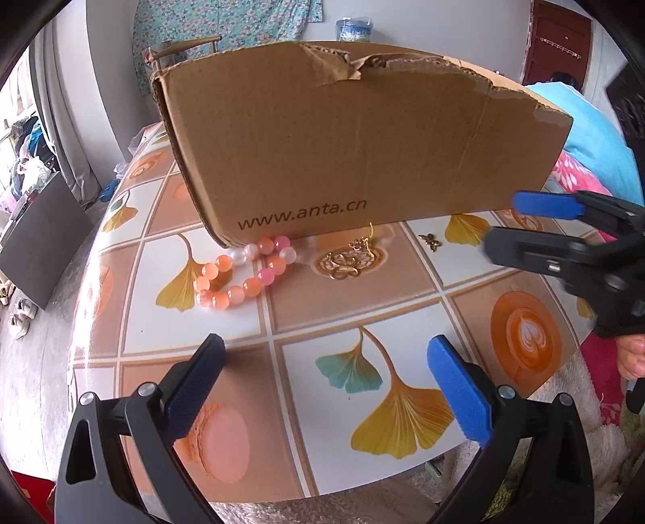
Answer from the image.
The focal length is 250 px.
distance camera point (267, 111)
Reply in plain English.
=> Roughly 8.0 centimetres from the viewpoint.
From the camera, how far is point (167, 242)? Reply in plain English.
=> It's 14.7 centimetres away.
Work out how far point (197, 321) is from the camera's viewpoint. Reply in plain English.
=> Around 11.4 centimetres.
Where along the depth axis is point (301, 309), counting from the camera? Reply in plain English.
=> That's 11.9 centimetres.
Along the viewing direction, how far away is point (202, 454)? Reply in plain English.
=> Estimated at 7.5 centimetres.
